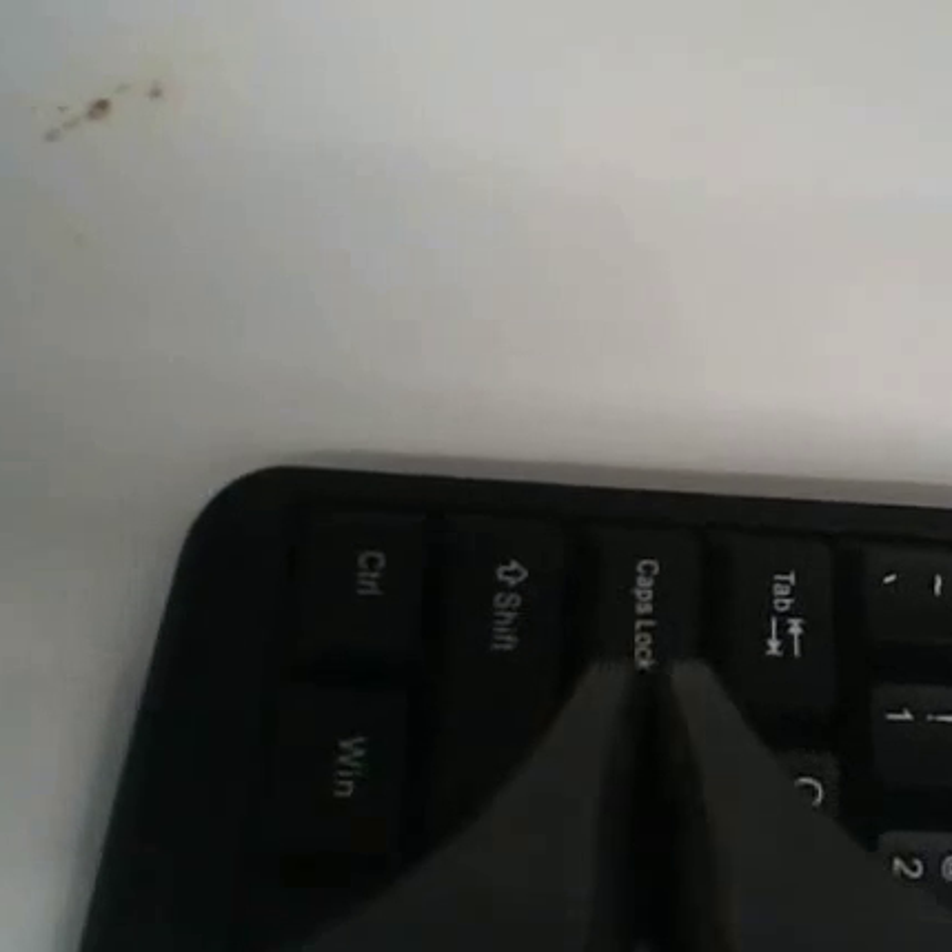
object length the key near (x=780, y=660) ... 0.025 metres
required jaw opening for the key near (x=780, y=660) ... 0.015 metres
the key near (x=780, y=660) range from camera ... 0.148 metres
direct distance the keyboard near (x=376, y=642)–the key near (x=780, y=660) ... 0.054 metres
